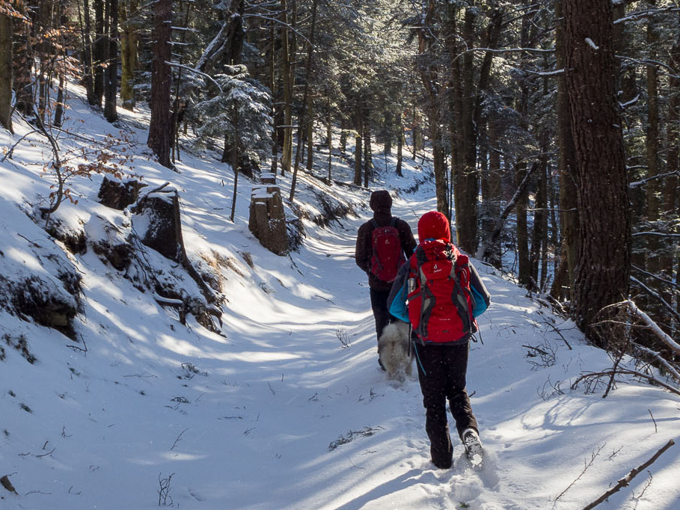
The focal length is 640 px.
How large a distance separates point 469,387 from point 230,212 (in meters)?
11.7

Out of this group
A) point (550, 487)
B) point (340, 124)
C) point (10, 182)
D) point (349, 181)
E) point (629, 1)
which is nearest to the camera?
point (550, 487)

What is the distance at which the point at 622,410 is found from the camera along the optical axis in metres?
4.68

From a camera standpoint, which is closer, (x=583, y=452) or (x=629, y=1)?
(x=583, y=452)

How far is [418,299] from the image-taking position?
4.53 m

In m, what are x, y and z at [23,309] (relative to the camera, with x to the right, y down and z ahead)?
(-3.09, 0.51, 6.80)

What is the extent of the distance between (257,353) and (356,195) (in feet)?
94.7

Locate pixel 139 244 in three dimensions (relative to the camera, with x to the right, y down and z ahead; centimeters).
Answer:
(-305, -21, 1034)

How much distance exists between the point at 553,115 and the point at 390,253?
8787 mm

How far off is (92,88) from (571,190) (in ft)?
66.9

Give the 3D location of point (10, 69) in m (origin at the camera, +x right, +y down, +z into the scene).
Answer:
(-6.10, -3.51, 12.48)

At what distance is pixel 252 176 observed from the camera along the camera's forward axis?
2418cm

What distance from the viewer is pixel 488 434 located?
505 centimetres

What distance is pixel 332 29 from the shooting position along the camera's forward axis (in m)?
24.1

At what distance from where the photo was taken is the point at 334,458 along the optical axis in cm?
529

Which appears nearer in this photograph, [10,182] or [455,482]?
[455,482]

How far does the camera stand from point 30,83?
48.2 ft

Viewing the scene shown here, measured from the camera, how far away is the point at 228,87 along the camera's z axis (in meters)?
15.1

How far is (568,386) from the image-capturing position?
556cm

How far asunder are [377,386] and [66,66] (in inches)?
331

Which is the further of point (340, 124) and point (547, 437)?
point (340, 124)

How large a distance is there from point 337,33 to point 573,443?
884 inches

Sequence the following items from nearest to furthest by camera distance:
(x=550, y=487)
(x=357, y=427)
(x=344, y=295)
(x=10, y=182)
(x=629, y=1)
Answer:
(x=550, y=487), (x=357, y=427), (x=629, y=1), (x=10, y=182), (x=344, y=295)
